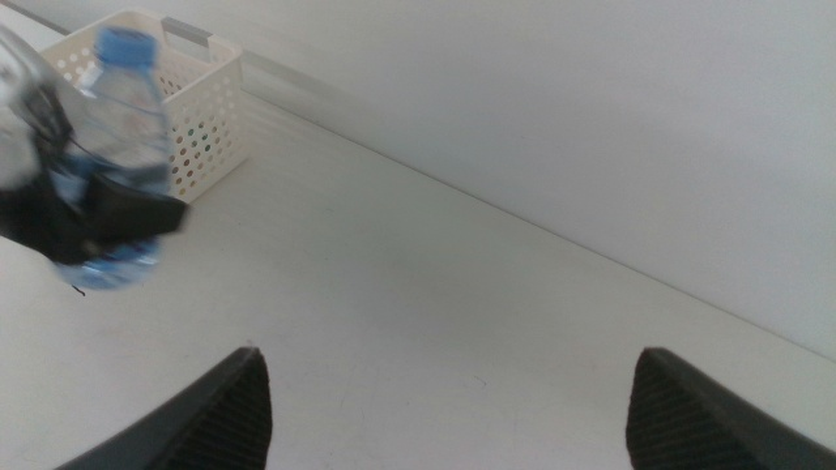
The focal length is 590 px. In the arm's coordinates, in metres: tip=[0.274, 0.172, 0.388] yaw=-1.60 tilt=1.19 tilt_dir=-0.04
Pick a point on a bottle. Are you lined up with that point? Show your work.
Bottle: at (124, 144)
Going straight down, the gripper lands: below the picture
Gap right in the picture ≈ -0.167 m
Gap up in the picture ≈ 0.212 m
Picture right, in the arm's axes = (cos(yaw), sin(yaw)) = (cos(-1.60), sin(-1.60)) = (-0.029, -1.000)
Picture up, in the arm's axes = (-sin(yaw), cos(yaw)) = (1.000, -0.029)
Move = gap right × picture right + gap up × picture up = -0.167 × (-0.029, -1.000) + 0.212 × (1.000, -0.029) = (0.217, 0.161) m
New position = tip + move = (0.274, 0.172) + (0.217, 0.161) = (0.491, 0.333) m
Distance to move = √(0.217² + 0.161²) = 0.270 m
Lined up (within 0.02 m)? 0.270 ≥ 0.02, so no
